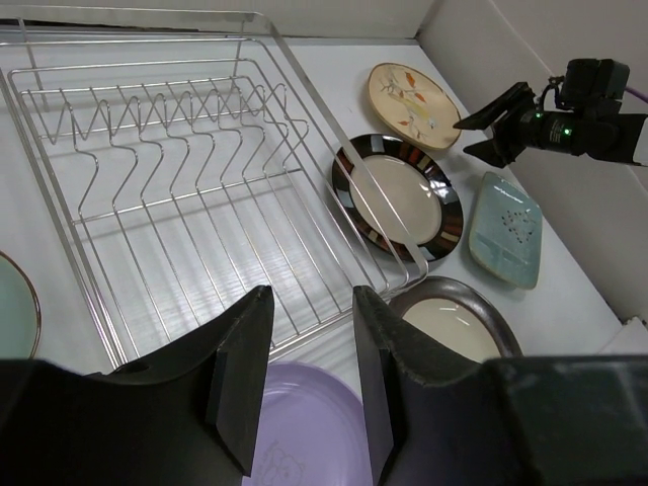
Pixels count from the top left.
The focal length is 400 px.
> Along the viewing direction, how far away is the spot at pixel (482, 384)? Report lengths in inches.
1.4
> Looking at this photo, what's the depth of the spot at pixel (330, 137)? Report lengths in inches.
24.1
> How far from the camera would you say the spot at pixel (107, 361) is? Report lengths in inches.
14.0
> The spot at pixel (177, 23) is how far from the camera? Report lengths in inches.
22.9
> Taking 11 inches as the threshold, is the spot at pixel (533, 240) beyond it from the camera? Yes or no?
yes
